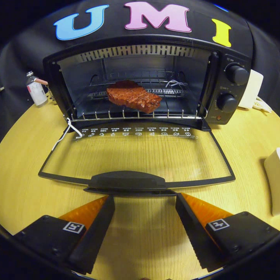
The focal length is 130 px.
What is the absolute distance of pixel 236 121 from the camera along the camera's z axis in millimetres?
266

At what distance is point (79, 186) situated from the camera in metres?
0.170

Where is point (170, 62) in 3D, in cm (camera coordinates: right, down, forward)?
(8.6, -25.9, 29.6)

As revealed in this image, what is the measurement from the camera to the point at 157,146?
0.213 m

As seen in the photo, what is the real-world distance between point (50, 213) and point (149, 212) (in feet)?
0.541

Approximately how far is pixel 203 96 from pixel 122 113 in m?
0.148

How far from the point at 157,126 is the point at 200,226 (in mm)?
204

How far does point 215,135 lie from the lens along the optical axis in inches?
9.08

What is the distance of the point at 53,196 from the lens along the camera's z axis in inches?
6.24

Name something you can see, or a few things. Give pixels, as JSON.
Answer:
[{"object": "wire rack", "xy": [139, 113]}, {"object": "wooden table", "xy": [18, 171]}]

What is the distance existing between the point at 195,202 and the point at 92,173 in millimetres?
152

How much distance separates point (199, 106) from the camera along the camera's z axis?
0.657ft

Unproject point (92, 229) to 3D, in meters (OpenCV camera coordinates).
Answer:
(-0.036, 0.076, 0.068)

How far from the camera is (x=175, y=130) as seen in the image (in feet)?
0.763

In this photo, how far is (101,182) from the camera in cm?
13.5

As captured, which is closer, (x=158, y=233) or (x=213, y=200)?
(x=158, y=233)

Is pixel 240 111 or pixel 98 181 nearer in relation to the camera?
pixel 98 181

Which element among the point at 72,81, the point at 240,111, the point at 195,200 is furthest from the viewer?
the point at 240,111
